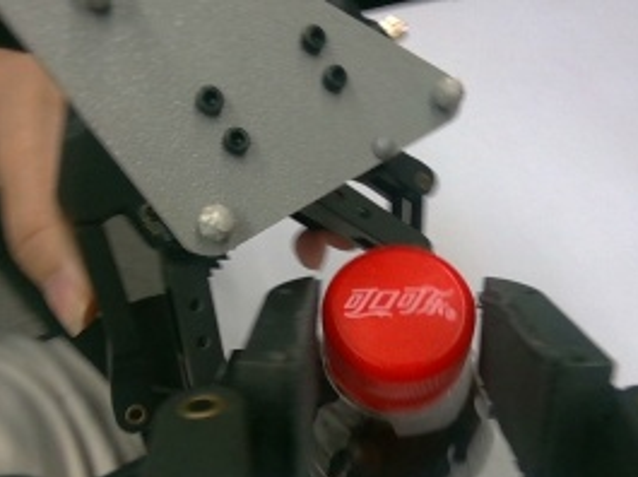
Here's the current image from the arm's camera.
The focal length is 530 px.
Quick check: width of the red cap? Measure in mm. 25
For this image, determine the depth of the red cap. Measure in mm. 89
